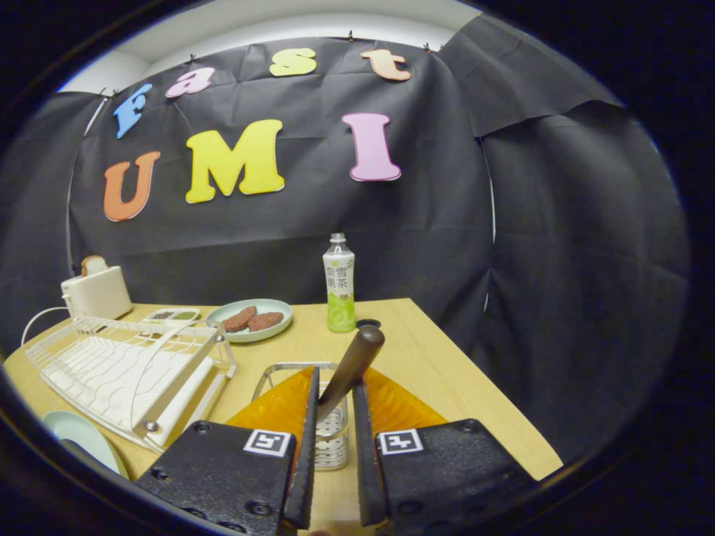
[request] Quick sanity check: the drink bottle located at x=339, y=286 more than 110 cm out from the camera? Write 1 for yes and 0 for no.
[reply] 0
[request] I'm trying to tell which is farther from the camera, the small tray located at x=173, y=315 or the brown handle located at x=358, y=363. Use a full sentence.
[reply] For the small tray located at x=173, y=315 versus the brown handle located at x=358, y=363, the deeper object is the small tray.
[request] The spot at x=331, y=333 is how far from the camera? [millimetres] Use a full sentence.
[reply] The spot at x=331, y=333 lies at roughly 467 mm from the camera.
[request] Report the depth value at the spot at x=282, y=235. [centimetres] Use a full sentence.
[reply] The camera is separated from the spot at x=282, y=235 by 70.8 cm.
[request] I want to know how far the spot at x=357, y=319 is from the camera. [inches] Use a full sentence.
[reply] In camera coordinates, the spot at x=357, y=319 has a depth of 20.8 in.
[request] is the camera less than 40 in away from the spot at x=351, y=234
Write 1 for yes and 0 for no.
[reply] 1
